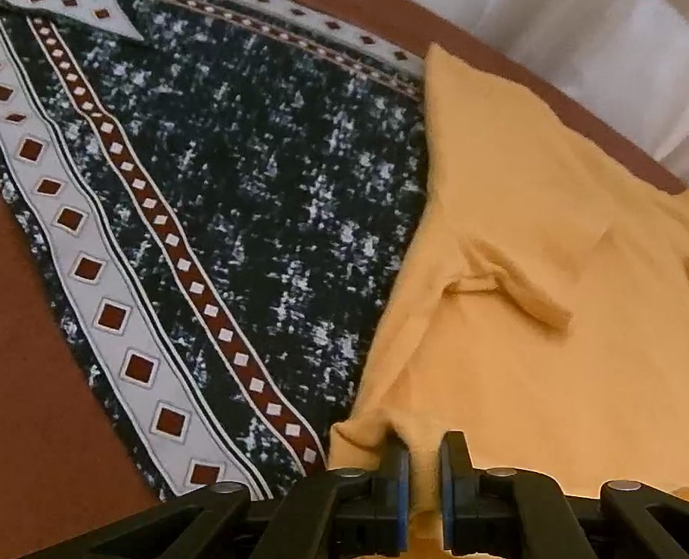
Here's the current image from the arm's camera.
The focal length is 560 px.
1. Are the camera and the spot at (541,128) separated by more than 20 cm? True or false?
true
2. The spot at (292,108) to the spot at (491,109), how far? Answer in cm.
12.0 cm
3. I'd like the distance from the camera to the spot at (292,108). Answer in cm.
25.8 cm
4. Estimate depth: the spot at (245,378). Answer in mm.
183 mm
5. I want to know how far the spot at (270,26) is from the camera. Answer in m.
0.287 m
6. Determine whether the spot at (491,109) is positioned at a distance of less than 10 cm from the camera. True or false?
false
